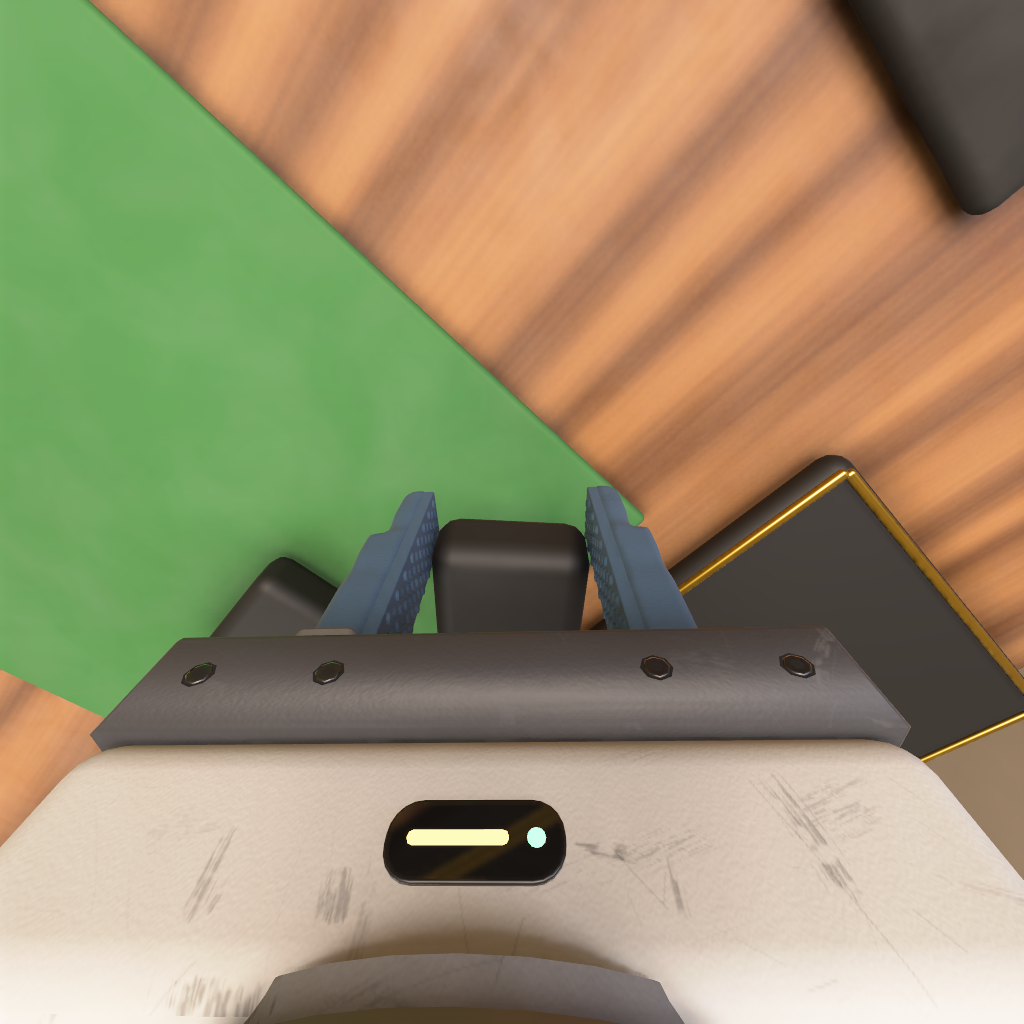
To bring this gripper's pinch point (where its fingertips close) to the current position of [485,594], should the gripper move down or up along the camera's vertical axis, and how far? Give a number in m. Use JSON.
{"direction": "down", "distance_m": 0.026}

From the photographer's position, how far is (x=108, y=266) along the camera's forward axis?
0.173m

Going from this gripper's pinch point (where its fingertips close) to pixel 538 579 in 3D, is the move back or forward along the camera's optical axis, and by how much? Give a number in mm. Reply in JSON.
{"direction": "back", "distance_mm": 22}

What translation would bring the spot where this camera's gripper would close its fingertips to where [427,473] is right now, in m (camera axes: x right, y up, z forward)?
(-0.039, 0.018, 0.046)

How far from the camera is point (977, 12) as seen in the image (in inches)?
5.17

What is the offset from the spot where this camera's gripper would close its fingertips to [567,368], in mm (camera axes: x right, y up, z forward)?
(24, 62, 29)

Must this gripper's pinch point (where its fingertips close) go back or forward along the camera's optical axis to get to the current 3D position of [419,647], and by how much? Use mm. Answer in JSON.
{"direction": "back", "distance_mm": 89}

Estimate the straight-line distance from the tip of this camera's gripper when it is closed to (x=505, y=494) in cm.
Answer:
5.1

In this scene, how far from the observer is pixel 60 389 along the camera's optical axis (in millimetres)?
196

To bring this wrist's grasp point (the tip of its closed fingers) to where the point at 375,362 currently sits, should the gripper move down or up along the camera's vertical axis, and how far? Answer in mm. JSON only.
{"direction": "up", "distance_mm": 62}

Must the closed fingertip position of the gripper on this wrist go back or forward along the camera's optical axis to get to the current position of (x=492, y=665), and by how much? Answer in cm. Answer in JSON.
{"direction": "back", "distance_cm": 9.3}

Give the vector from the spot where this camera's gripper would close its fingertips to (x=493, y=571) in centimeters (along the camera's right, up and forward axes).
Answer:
(-0.6, -1.8, -2.2)

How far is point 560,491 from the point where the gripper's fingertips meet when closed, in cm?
5.5

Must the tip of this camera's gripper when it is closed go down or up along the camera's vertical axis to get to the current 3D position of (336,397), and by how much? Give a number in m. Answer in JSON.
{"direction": "up", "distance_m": 0.050}

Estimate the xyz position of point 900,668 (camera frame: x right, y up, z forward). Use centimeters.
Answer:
(20.9, -8.4, 24.4)

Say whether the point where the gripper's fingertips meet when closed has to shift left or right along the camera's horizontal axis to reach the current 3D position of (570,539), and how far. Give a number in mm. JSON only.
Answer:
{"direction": "right", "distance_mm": 19}

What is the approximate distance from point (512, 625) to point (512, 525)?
3.4 cm

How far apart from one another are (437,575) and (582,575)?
1.82 inches

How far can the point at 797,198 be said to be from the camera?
0.537ft

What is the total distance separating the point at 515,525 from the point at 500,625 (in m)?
0.034
